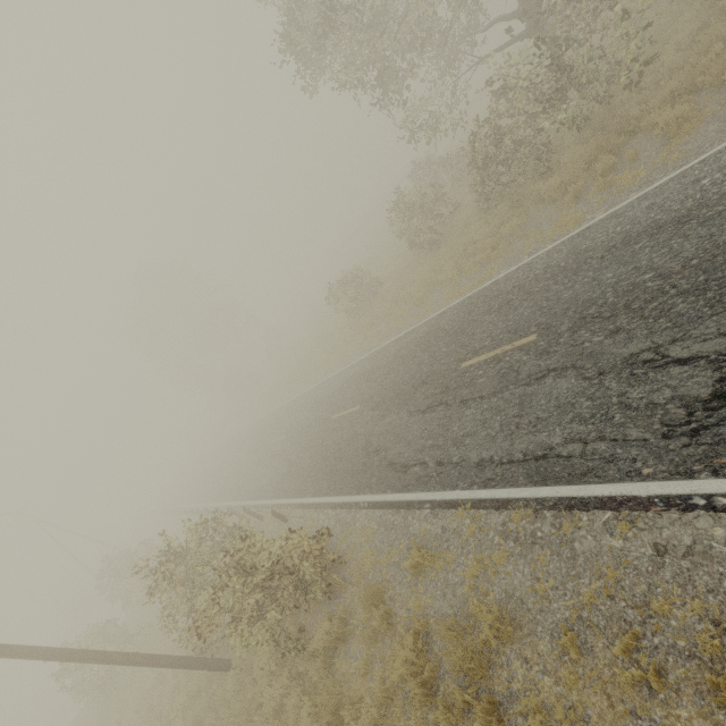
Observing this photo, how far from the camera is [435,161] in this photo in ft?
77.5

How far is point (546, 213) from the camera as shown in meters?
12.0

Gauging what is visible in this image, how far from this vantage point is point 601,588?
15.4ft

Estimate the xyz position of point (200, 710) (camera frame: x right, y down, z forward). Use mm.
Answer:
(-4505, 9623, 10047)

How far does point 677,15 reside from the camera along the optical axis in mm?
12531

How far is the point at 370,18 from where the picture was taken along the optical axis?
41.8 feet

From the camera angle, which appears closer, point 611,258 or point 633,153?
point 611,258

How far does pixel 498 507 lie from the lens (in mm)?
6559

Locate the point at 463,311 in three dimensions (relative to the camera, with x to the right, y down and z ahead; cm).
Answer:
(331, -170, 1198)

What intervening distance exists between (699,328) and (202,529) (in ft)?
41.1

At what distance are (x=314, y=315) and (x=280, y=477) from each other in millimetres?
25114

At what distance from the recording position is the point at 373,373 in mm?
14914

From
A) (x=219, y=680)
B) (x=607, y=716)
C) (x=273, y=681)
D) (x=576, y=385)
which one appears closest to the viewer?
(x=607, y=716)

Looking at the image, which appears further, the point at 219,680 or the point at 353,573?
the point at 219,680

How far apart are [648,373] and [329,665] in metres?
8.28

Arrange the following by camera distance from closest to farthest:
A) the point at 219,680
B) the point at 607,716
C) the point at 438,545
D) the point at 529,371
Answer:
1. the point at 607,716
2. the point at 438,545
3. the point at 529,371
4. the point at 219,680

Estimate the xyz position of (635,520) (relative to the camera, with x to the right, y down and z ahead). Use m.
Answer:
(3.55, 2.04, 4.72)

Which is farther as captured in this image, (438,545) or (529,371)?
(529,371)

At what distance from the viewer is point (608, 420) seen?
18.8 ft

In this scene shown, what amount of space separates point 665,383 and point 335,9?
45.1 ft
